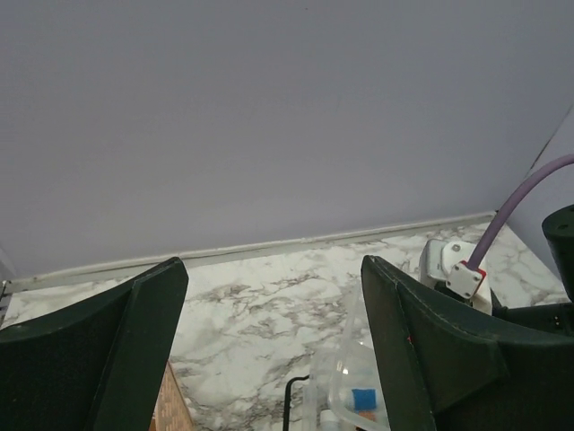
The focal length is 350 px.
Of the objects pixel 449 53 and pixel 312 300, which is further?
pixel 312 300

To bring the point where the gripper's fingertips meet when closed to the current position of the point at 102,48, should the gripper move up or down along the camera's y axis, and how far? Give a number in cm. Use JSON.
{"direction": "up", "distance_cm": 24.0}

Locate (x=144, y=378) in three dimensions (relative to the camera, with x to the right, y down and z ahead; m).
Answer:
(-0.044, 0.048, 0.106)

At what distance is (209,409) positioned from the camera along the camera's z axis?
0.53 meters

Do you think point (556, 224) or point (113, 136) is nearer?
point (556, 224)

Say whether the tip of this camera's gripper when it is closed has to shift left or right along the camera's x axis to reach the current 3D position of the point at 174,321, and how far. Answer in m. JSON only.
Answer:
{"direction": "left", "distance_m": 0.037}

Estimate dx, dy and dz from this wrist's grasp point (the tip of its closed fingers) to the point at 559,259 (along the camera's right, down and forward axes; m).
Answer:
(0.191, 0.008, 0.089)

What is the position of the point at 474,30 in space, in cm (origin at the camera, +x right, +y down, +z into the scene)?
(29.8, -30.5, 56.2)

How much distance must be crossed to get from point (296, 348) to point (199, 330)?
0.573 feet

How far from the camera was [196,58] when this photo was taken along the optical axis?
488mm

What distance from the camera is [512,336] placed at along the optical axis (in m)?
0.06

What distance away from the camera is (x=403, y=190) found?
785 millimetres

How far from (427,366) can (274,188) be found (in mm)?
616

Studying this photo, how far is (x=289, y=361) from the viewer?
0.60 meters

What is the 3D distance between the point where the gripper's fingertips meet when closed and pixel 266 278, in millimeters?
577

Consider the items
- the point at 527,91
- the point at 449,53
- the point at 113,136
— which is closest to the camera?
the point at 113,136

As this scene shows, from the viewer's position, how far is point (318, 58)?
1.743ft

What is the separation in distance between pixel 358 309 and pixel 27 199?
0.61 meters

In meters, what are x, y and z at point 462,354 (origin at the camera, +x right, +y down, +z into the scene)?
(0.033, 0.025, 0.066)

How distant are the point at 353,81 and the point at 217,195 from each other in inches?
12.40

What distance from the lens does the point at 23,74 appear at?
450mm

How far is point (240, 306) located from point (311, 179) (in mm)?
281

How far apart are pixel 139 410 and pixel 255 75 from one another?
503mm

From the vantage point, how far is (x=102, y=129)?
1.722 ft

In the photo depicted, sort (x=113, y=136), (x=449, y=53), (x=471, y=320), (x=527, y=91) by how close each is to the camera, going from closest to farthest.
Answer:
(x=471, y=320) → (x=113, y=136) → (x=449, y=53) → (x=527, y=91)

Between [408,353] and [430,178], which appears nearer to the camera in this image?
[408,353]

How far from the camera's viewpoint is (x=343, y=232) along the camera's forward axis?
824mm
